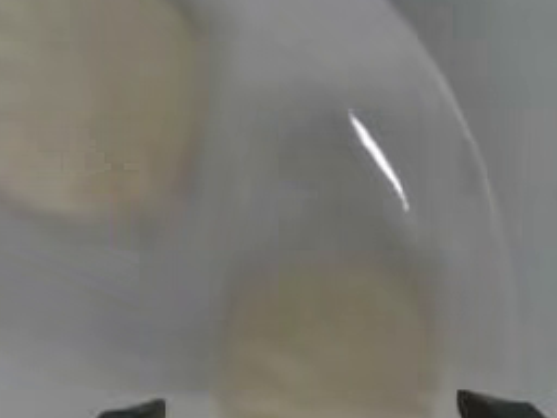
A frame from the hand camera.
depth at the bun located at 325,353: 26 cm
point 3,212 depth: 23 cm
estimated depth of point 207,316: 25 cm
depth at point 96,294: 24 cm
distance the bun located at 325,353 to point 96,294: 8 cm
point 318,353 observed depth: 26 cm
